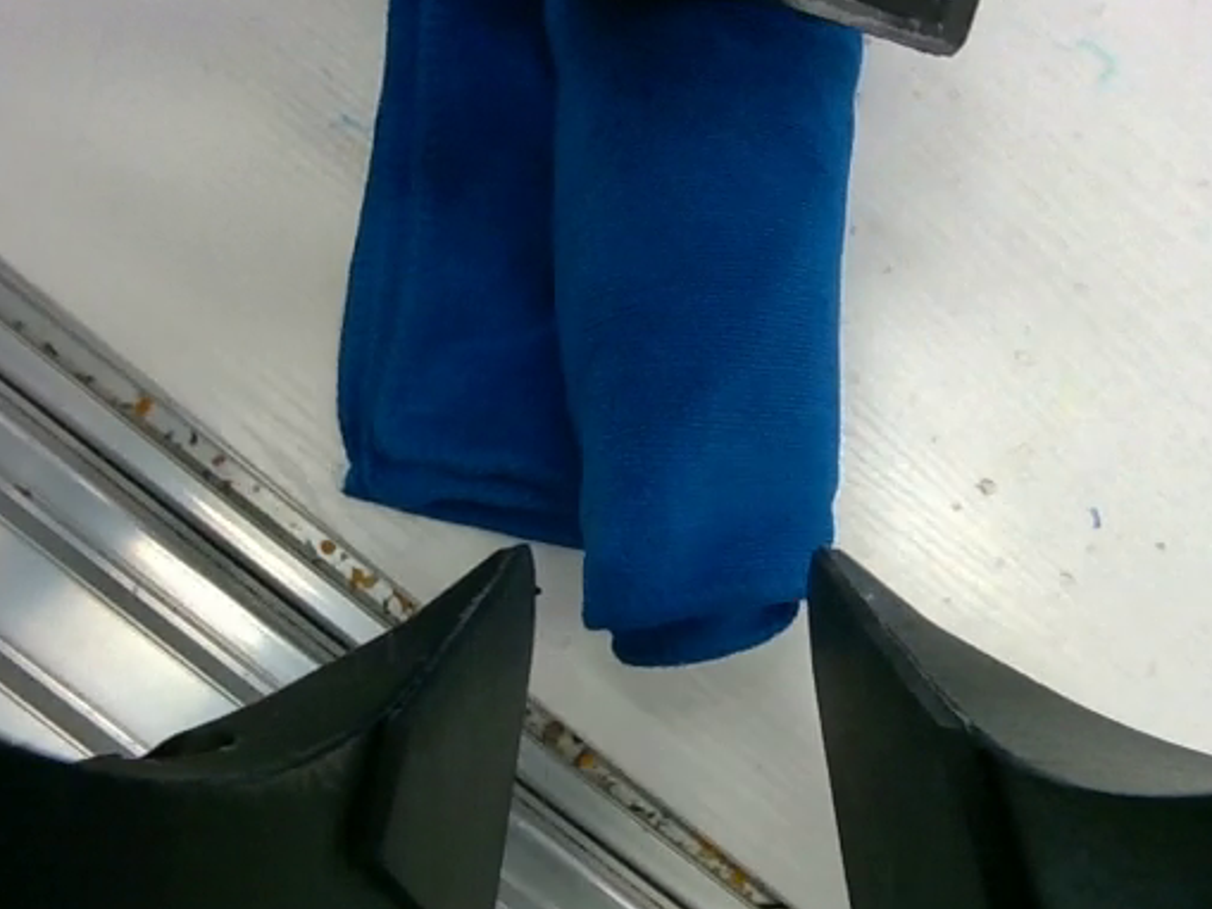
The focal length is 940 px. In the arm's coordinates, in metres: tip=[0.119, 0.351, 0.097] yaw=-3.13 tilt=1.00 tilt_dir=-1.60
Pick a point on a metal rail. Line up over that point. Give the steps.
Metal rail: pixel (136, 422)
Where the gripper would land: (660, 572)
Gap right in the image ≈ -0.124 m
Gap up in the image ≈ 0.035 m
Image right, in the arm's axes = (cos(yaw), sin(yaw)) = (cos(-3.13), sin(-3.13)) = (-1.000, -0.012)
Image up, in the arm's axes = (-sin(yaw), cos(yaw)) = (0.012, -1.000)
Move = gap right × image right + gap up × image up = -0.124 × (-1.000, -0.012) + 0.035 × (0.012, -1.000) = (0.124, -0.034) m
New position = tip + move = (0.119, 0.351) + (0.124, -0.034) = (0.243, 0.317) m
Distance to move = √(0.124² + (-0.034)²) = 0.129 m
Already lined up (within 0.02 m)? 0.129 ≥ 0.02, so no
